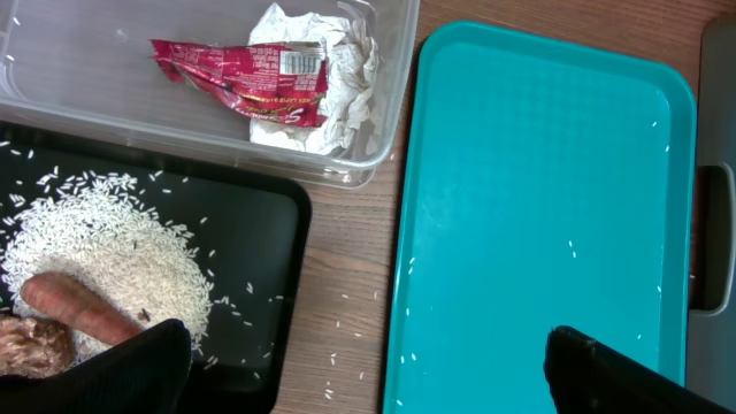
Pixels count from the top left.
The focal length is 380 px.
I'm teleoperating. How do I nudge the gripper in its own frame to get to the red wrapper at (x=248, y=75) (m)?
left by 0.090 / up by 0.039 / forward by 0.223
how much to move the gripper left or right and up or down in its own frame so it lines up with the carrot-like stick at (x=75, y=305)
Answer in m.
left by 0.219 / down by 0.114
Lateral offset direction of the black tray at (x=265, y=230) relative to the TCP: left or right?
left
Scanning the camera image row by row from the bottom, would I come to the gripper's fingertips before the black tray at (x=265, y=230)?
yes
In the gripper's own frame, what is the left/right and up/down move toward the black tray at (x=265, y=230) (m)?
left by 0.089 / down by 0.085
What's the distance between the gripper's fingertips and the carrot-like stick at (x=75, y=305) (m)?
0.286
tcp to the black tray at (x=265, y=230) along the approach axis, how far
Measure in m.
0.207
